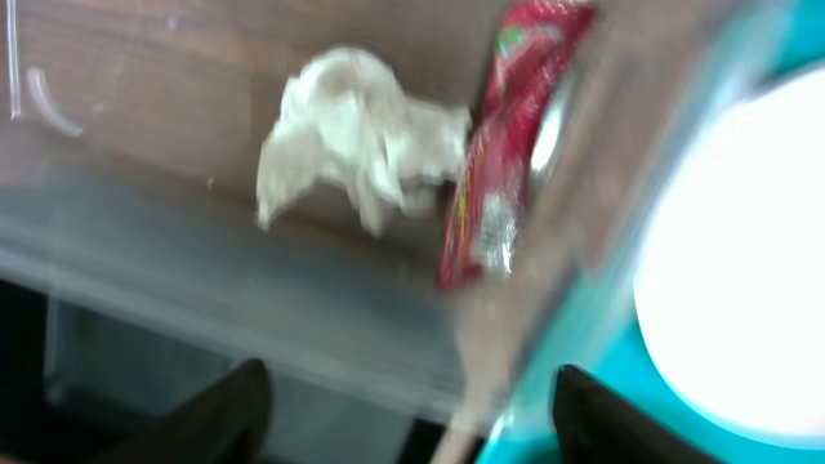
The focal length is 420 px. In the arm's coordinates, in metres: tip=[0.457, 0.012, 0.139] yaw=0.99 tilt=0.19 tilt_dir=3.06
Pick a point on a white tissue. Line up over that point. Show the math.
White tissue: pixel (362, 139)
Going straight down, the gripper lands at: (435, 225)
Error right in the picture ~ -0.029 m
Error up in the picture ~ 0.047 m
Picture right, in the arm's axes = (cos(yaw), sin(yaw)) = (cos(0.99), sin(0.99)) = (0.549, 0.836)
Picture up, in the arm's axes = (-sin(yaw), cos(yaw)) = (-0.836, 0.549)
Move = error right * picture right + error up * picture up = -0.029 * (0.549, 0.836) + 0.047 * (-0.836, 0.549) = (-0.055, 0.002) m
Target = tip + move = (0.457, 0.012) + (-0.055, 0.002) = (0.402, 0.014) m
Distance to move = sqrt((-0.055)**2 + 0.002**2) = 0.055 m
Lined up already (within 0.02 m)? 0.055 >= 0.02, so no
